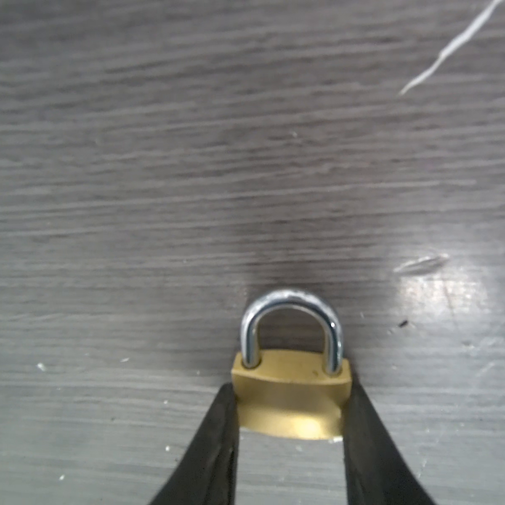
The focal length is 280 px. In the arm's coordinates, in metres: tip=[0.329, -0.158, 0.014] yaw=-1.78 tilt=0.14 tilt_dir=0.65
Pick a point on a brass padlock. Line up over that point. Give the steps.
Brass padlock: pixel (291, 386)
Where the gripper would land: (286, 404)
Offset right in the image ≈ 0.002 m
Offset up in the image ≈ 0.015 m
Image right, in the arm's axes = (cos(yaw), sin(yaw)) = (cos(-1.78), sin(-1.78)) = (-0.208, -0.978)
Image up, in the arm's axes = (-sin(yaw), cos(yaw)) = (0.978, -0.208)
Move = offset right · image right + offset up · image up = 0.002 · (-0.208, -0.978) + 0.015 · (0.978, -0.208) = (0.014, -0.005) m
Target = tip + move = (0.329, -0.158) + (0.014, -0.005) = (0.343, -0.163) m
Distance to move = √(0.014² + (-0.005)²) = 0.015 m
Lined up to begin with (within 0.02 m)? 0.015 < 0.02, so yes
